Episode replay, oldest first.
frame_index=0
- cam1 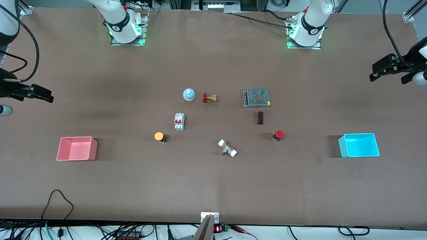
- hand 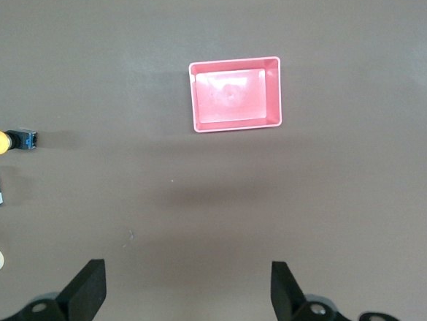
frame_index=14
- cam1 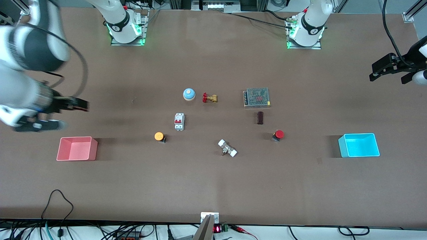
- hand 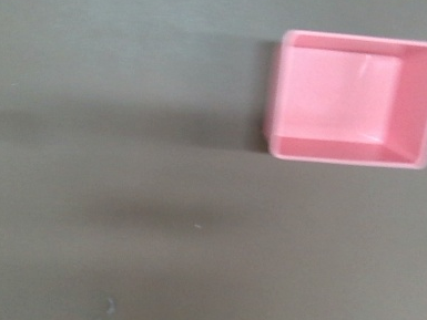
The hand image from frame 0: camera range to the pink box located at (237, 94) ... 0.520 meters.
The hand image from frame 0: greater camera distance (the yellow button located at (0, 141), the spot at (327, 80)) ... The spot at (327, 80).
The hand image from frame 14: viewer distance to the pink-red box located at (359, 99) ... 0.459 meters.
